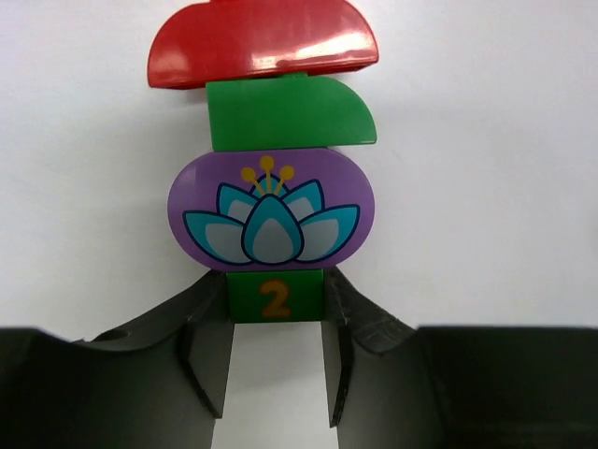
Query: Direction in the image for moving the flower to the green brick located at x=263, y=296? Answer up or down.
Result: down
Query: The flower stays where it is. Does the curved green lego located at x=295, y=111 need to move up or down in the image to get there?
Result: down
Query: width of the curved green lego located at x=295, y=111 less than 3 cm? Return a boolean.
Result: True
